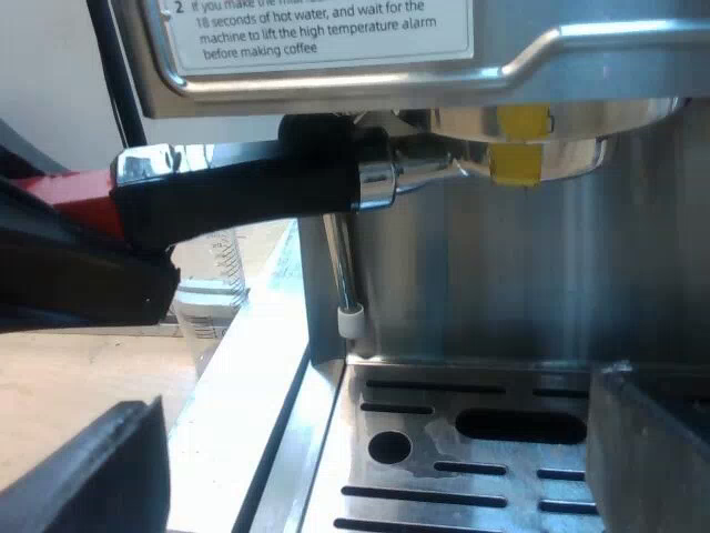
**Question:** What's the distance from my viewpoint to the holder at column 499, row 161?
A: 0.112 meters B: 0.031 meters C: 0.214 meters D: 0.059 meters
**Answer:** C: 0.214 meters

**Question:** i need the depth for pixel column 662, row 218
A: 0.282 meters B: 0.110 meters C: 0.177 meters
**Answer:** A: 0.282 meters

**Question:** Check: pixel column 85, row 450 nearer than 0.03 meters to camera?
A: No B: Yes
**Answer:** A: No

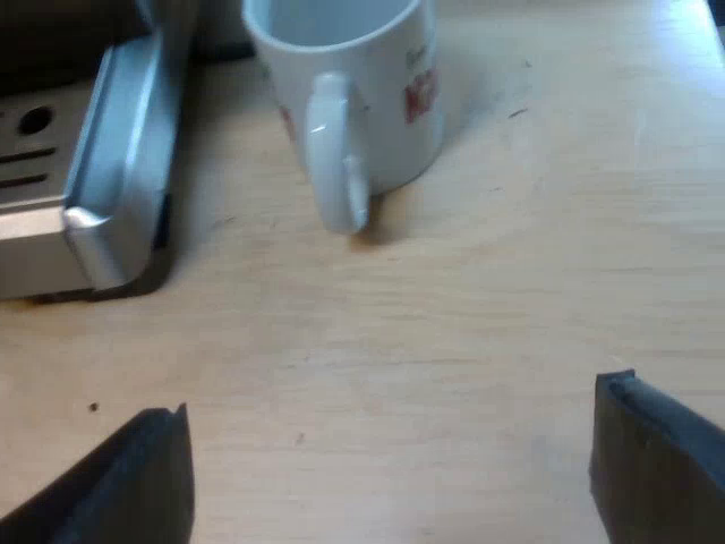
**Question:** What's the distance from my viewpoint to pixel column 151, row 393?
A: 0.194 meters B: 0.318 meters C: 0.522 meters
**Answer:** B: 0.318 meters

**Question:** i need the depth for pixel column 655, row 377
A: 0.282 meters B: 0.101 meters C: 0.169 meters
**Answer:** A: 0.282 meters

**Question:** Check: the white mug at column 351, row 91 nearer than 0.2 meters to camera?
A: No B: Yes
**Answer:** A: No

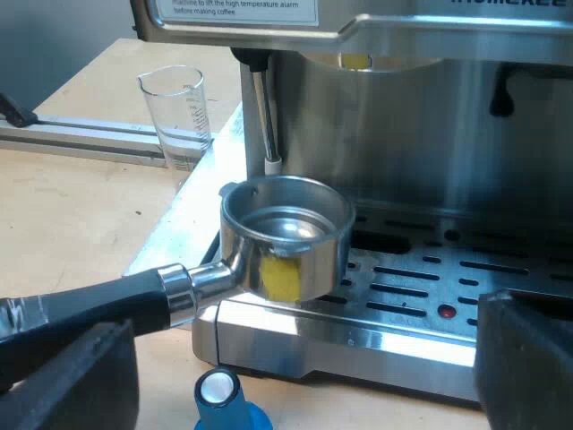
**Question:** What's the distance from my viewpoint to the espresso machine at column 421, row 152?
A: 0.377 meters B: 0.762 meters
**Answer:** A: 0.377 meters

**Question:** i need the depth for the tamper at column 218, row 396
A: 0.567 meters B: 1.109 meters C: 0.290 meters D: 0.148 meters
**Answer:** C: 0.290 meters

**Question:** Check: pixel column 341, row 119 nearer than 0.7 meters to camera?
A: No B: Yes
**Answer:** B: Yes

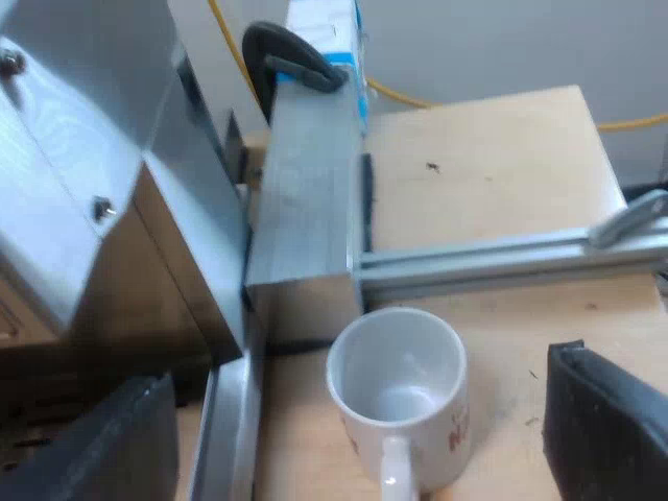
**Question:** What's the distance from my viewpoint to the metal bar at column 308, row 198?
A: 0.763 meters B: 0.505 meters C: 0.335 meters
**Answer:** B: 0.505 meters

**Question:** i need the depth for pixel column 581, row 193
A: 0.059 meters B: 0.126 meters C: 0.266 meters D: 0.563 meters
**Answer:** D: 0.563 meters

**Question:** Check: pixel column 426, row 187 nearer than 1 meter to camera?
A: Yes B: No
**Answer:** A: Yes

